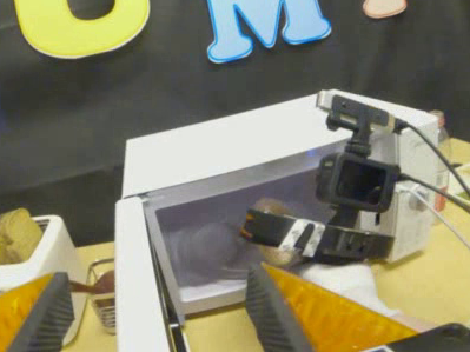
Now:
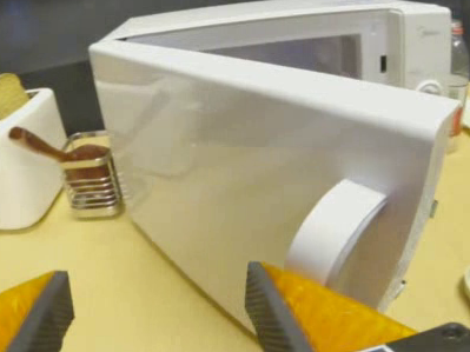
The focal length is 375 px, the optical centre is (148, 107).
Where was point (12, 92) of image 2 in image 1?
[26, 227]
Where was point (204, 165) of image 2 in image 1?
hidden
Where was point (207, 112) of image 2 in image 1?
hidden
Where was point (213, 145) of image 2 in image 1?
hidden
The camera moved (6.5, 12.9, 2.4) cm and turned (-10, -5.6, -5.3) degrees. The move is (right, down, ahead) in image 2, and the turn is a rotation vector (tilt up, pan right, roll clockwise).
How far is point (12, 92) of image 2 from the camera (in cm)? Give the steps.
Match in image 1: (26, 227)
Lens distortion: too large to triangulate
Depth ~ 58.5 cm
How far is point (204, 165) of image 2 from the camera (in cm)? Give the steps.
Match in image 1: hidden, so can't triangulate
Depth ~ 24.9 cm
